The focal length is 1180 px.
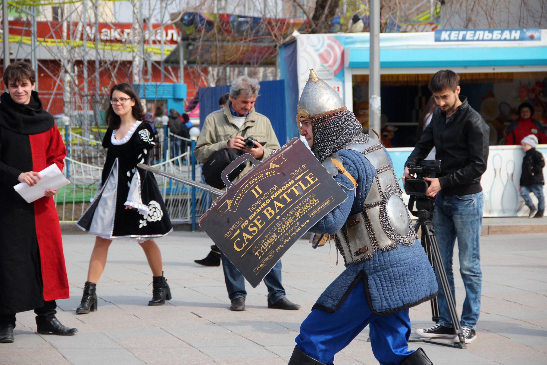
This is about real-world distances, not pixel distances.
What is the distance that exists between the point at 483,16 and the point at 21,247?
19196mm

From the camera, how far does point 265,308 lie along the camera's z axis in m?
10.2

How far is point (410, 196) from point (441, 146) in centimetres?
51

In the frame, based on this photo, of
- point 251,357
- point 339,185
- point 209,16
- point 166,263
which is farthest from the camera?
point 209,16

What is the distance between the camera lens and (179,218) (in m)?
20.5

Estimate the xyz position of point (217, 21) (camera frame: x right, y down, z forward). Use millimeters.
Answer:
(-1434, -4157, 30303)

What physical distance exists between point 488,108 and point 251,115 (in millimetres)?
15853

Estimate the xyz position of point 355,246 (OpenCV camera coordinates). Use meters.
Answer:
(0.36, 0.28, 5.13)

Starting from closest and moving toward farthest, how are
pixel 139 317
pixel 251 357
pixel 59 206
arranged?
pixel 251 357 → pixel 139 317 → pixel 59 206

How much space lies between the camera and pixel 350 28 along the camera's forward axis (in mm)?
21559

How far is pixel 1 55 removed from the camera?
3341 centimetres

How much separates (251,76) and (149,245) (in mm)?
35337

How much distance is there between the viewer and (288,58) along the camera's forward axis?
64.2 ft

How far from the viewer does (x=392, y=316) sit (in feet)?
16.9

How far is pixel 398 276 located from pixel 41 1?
3454cm

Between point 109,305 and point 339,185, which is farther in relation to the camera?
point 109,305

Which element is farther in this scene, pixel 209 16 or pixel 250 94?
pixel 209 16

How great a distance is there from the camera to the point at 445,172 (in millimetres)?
8443

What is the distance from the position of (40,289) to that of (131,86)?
2.31m

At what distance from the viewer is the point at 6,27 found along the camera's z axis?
76.1ft

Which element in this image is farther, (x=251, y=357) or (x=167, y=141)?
(x=167, y=141)

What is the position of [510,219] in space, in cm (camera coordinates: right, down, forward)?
(407, 63, 2017)

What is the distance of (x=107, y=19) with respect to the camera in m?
28.4
